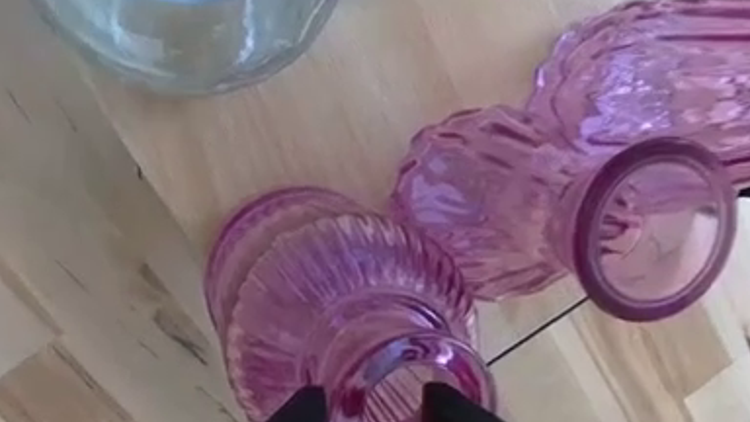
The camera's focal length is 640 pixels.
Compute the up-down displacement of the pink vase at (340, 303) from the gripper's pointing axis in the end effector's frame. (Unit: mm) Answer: Up: 8mm
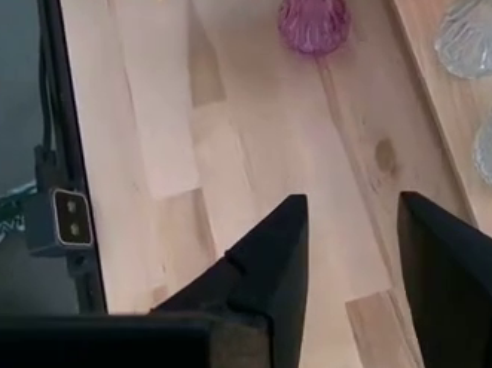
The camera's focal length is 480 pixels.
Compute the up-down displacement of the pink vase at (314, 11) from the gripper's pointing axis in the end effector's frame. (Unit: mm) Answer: Up: 8mm
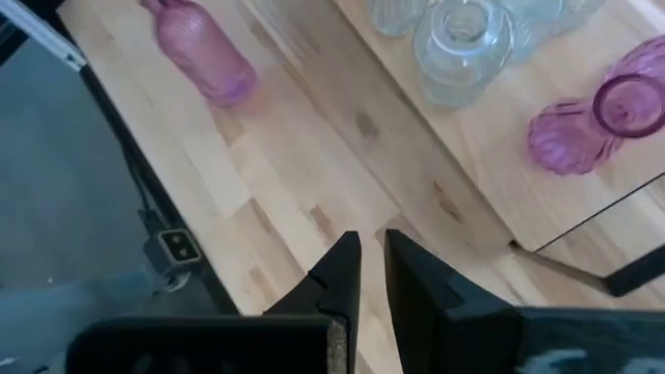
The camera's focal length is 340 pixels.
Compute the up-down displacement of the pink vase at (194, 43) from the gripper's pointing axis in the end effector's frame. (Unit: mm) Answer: Up: 72mm
